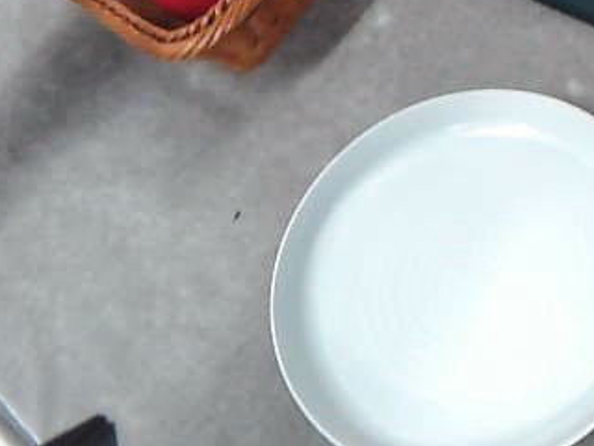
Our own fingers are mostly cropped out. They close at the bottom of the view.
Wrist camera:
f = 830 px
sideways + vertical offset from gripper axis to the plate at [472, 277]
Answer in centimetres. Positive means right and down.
2.2, 8.3
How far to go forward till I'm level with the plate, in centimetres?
24.7
